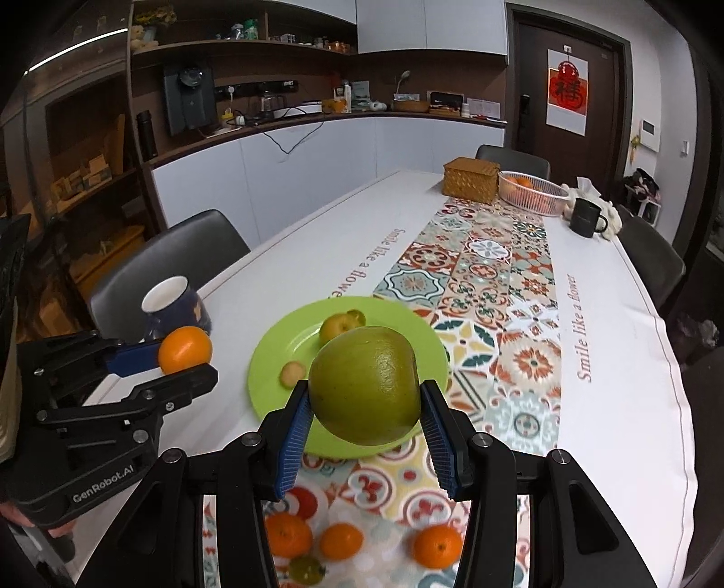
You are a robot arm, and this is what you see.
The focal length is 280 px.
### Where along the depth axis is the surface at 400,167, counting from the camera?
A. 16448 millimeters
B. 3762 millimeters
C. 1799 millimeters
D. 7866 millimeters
C

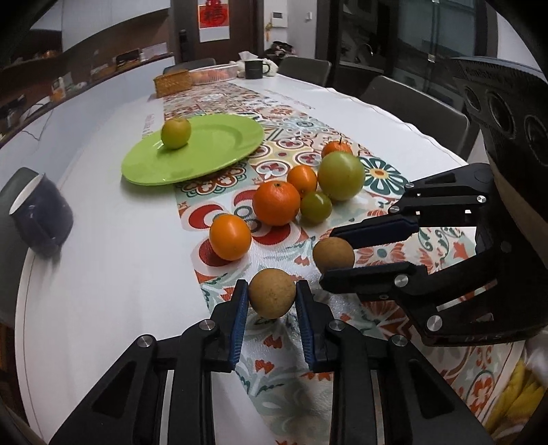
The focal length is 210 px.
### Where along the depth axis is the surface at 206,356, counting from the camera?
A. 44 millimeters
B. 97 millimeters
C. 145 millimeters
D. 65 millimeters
D

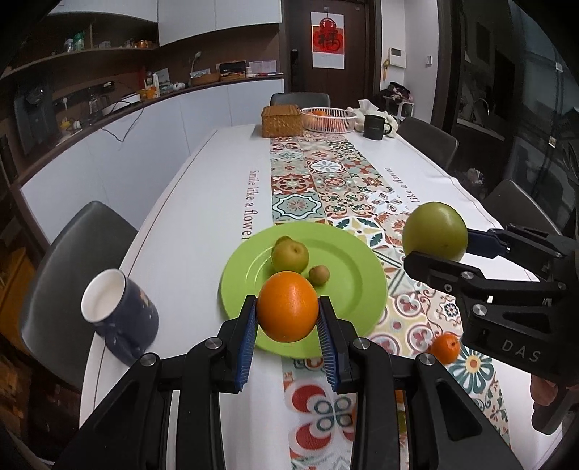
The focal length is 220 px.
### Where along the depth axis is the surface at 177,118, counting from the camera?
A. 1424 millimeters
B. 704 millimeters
A

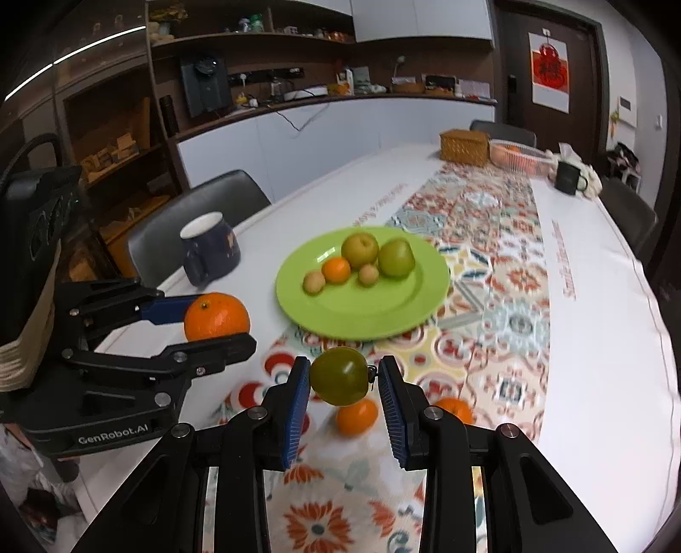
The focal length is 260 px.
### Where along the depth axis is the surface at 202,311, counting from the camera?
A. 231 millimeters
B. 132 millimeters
B

